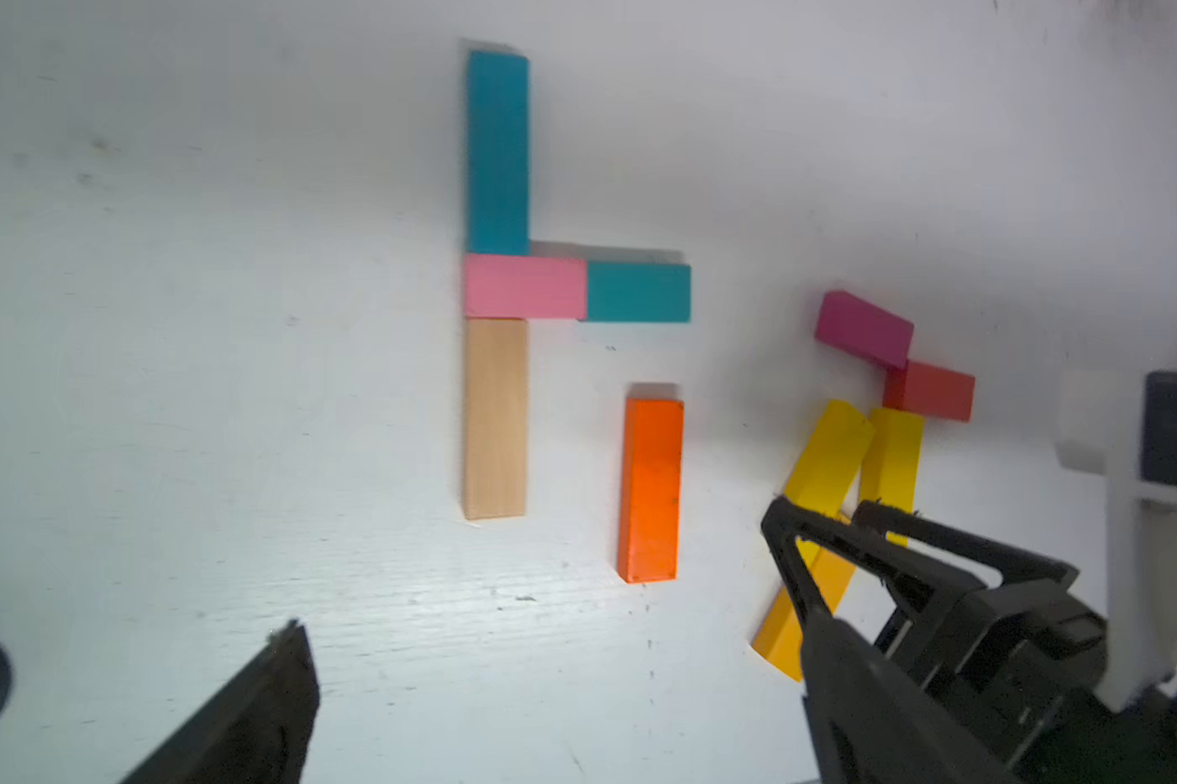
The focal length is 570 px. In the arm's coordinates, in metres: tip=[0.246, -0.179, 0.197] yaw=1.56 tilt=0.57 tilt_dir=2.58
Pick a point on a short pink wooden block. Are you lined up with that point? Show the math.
Short pink wooden block: pixel (513, 286)
Going straight down, the gripper lands at: (446, 446)
Error right in the image: about 0.031 m
Error up in the image: about 0.072 m
Image right, in the arm's axes = (cos(yaw), sin(yaw)) = (cos(1.56), sin(1.56)) = (0.011, 1.000)
Image up, in the arm's axes = (-sin(yaw), cos(yaw)) = (-1.000, 0.011)
Move = error right * image right + error up * image up = 0.031 * (0.011, 1.000) + 0.072 * (-1.000, 0.011) = (-0.072, 0.032) m
Goal = tip + move = (0.246, -0.179) + (-0.072, 0.032) = (0.174, -0.147) m
Distance to move = sqrt((-0.072)^2 + 0.032^2) = 0.079 m
Lined up (within 0.02 m)? 0.079 >= 0.02, so no
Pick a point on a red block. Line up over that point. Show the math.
Red block: pixel (933, 391)
Going straight down, the gripper lands at: (446, 446)
Error right in the image: about 0.301 m
Error up in the image: about 0.016 m
Image right, in the arm's axes = (cos(yaw), sin(yaw)) = (cos(1.56), sin(1.56)) = (0.011, 1.000)
Image up, in the arm's axes = (-sin(yaw), cos(yaw)) = (-1.000, 0.011)
Move = error right * image right + error up * image up = 0.301 * (0.011, 1.000) + 0.016 * (-1.000, 0.011) = (-0.013, 0.301) m
Goal = tip + move = (0.246, -0.179) + (-0.013, 0.301) = (0.233, 0.122) m
Distance to move = sqrt((-0.013)^2 + 0.301^2) = 0.301 m
Lined up already (within 0.02 m)? 0.301 >= 0.02, so no
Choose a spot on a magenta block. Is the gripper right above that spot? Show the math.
Magenta block: pixel (855, 328)
Going straight down, the gripper lands at: (446, 446)
Error right in the image: about 0.239 m
Error up in the image: about 0.054 m
Image right, in the arm's axes = (cos(yaw), sin(yaw)) = (cos(1.56), sin(1.56)) = (0.011, 1.000)
Image up, in the arm's axes = (-sin(yaw), cos(yaw)) = (-1.000, 0.011)
Move = error right * image right + error up * image up = 0.239 * (0.011, 1.000) + 0.054 * (-1.000, 0.011) = (-0.051, 0.240) m
Goal = tip + move = (0.246, -0.179) + (-0.051, 0.240) = (0.195, 0.061) m
Distance to move = sqrt((-0.051)^2 + 0.240^2) = 0.245 m
Lined up (within 0.02 m)? 0.245 >= 0.02, so no
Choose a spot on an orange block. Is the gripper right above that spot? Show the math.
Orange block: pixel (654, 423)
Going straight down, the gripper lands at: (446, 446)
Error right in the image: about 0.106 m
Error up in the image: about 0.007 m
Image right, in the arm's axes = (cos(yaw), sin(yaw)) = (cos(1.56), sin(1.56)) = (0.011, 1.000)
Image up, in the arm's axes = (-sin(yaw), cos(yaw)) = (-1.000, 0.011)
Move = error right * image right + error up * image up = 0.106 * (0.011, 1.000) + 0.007 * (-1.000, 0.011) = (-0.006, 0.106) m
Goal = tip + move = (0.246, -0.179) + (-0.006, 0.106) = (0.240, -0.073) m
Distance to move = sqrt((-0.006)^2 + 0.106^2) = 0.106 m
Lined up (within 0.02 m)? 0.106 >= 0.02, so no
